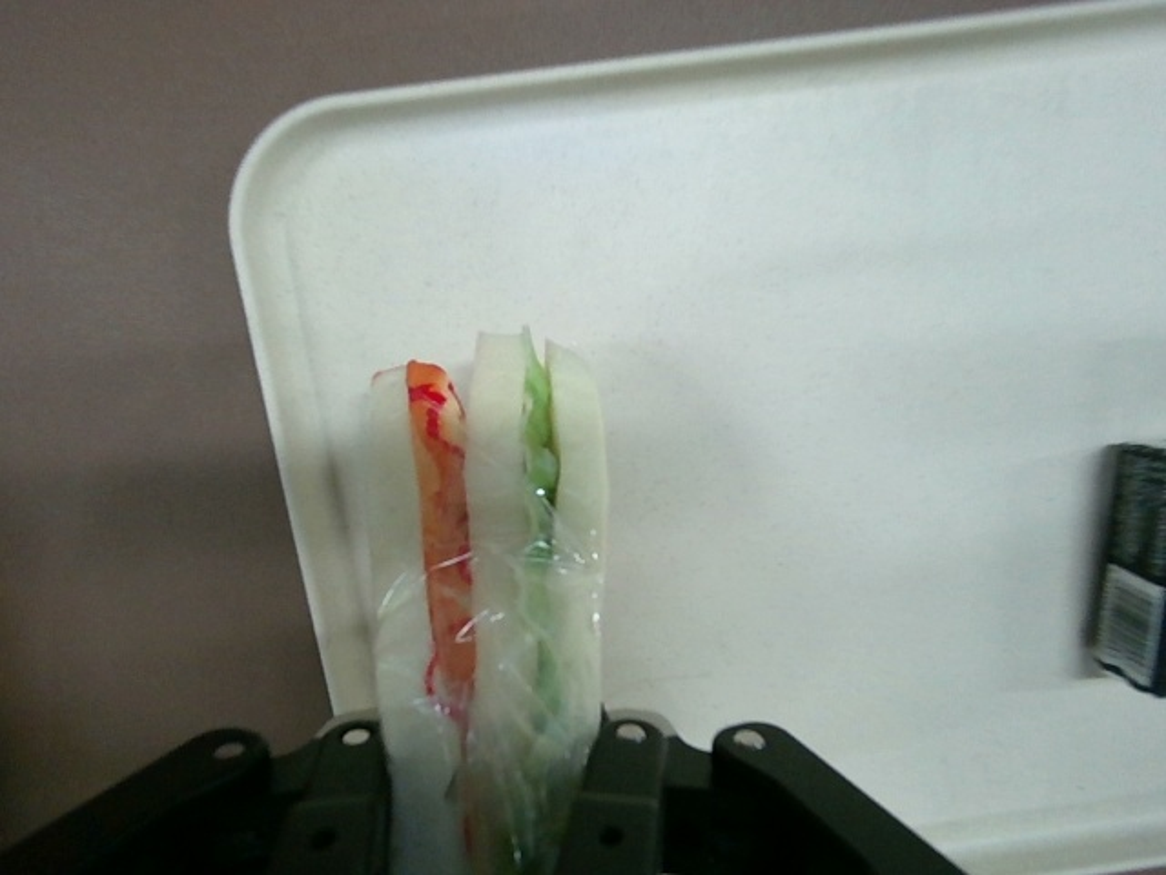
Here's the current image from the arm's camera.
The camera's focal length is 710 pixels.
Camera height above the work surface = 21 cm
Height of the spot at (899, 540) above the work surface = 0 cm
